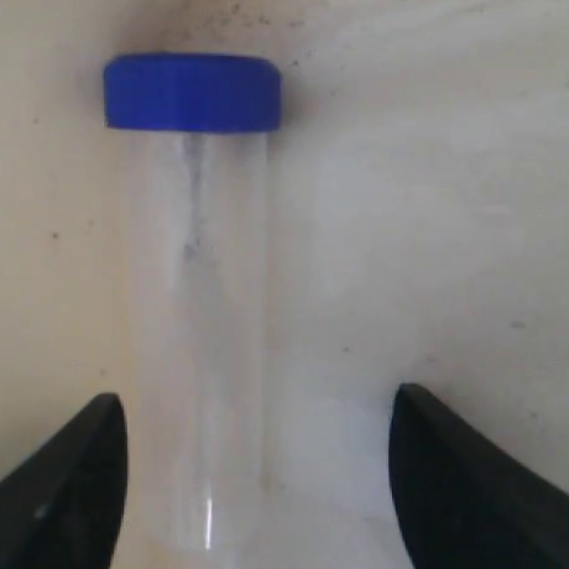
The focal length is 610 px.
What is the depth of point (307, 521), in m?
0.138
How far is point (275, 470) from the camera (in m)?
0.139
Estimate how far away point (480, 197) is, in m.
0.110
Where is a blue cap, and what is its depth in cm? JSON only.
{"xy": [213, 93], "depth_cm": 10.0}
